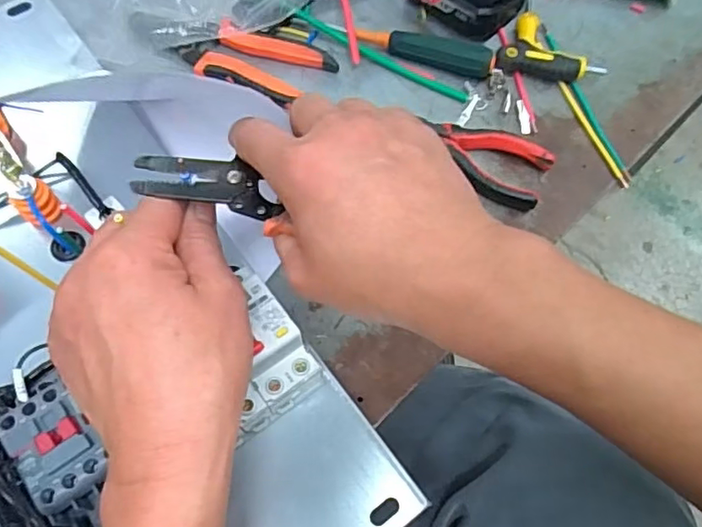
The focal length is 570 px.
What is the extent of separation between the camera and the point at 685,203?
1.173 meters

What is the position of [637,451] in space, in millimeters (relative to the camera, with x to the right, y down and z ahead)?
(119, 78, 231)

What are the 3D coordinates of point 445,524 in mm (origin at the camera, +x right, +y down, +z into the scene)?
(59, 163, 347)

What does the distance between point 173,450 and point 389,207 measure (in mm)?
134

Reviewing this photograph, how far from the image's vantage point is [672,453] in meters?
0.222

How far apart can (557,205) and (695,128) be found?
0.994 meters

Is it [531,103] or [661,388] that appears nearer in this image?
[661,388]

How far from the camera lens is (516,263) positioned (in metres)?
0.235

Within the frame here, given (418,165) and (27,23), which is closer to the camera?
(418,165)

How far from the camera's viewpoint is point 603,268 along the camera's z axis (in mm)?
1090

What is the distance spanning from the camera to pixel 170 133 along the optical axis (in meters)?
0.438

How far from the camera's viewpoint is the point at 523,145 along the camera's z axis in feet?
1.449

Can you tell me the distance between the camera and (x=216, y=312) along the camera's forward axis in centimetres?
25.3

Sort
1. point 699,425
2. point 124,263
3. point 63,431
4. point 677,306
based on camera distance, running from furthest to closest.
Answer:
point 677,306
point 63,431
point 124,263
point 699,425

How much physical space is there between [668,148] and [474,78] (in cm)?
91.2

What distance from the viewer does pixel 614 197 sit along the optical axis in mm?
1151

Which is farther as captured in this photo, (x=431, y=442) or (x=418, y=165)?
(x=431, y=442)

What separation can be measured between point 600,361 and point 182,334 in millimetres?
169

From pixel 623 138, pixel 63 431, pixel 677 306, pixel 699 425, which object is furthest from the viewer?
pixel 677 306

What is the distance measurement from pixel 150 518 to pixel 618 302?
0.680 feet

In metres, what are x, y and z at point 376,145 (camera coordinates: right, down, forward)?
(0.012, -0.051, 0.253)

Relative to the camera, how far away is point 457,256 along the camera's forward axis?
0.769ft
